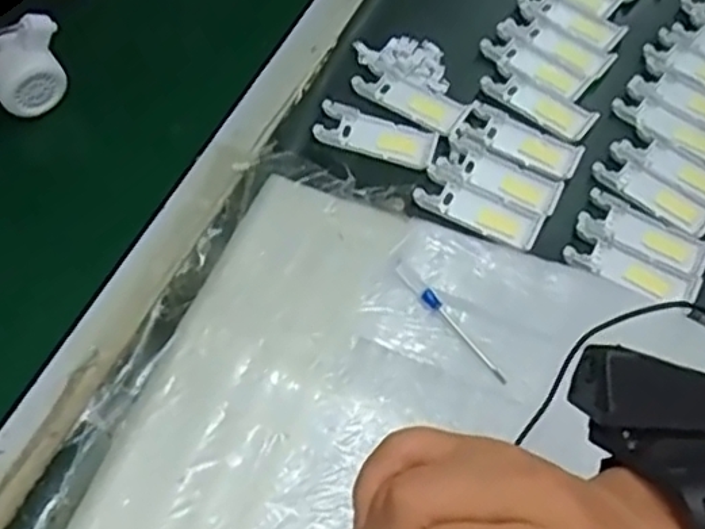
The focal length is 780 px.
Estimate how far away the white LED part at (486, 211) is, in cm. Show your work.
Edge pixels: (416, 188), (535, 241)
Real size ≈ 11.0 cm
Size in the image = √((535 - 416)² + (241 - 188)²) = 130 px
Distance from the camera = focal length × real size / size in the image = 780 × 11.0 / 130 = 66.0 cm
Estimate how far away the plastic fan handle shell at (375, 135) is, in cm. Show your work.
Edge pixels: (316, 123), (433, 159)
Real size ≈ 10.8 cm
Size in the image = √((433 - 316)² + (159 - 123)²) = 122 px
Distance from the camera = focal length × real size / size in the image = 780 × 10.8 / 122 = 69.0 cm
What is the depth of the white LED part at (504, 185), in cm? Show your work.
Edge pixels: (437, 158), (558, 200)
Real size ≈ 11.2 cm
Size in the image = √((558 - 437)² + (200 - 158)²) = 128 px
Distance from the camera = focal length × real size / size in the image = 780 × 11.2 / 128 = 68.2 cm
